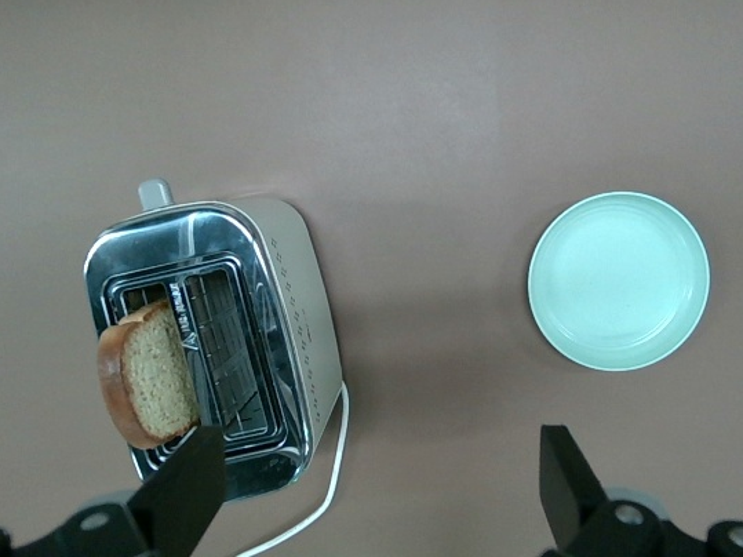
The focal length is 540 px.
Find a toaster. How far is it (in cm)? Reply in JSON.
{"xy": [235, 266], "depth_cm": 42.3}
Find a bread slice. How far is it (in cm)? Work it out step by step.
Pixel: (148, 392)
Edge pixels: (128, 316), (162, 442)
Apparent size = √((162 - 128)² + (442 - 316)²) = 131 px
Physical size ≈ 10.1 cm
Depth = focal length · physical size / apparent size = 540 · 10.1 / 131 = 41.6 cm
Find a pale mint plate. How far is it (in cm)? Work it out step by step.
Pixel: (621, 270)
Edge pixels: (528, 281), (709, 281)
Apparent size = 709 - 528 = 181 px
Physical size ≈ 19.9 cm
Depth = focal length · physical size / apparent size = 540 · 19.9 / 181 = 59.4 cm
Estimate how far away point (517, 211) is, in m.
0.60
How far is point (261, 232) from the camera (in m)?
0.44
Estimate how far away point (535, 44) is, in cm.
58.1
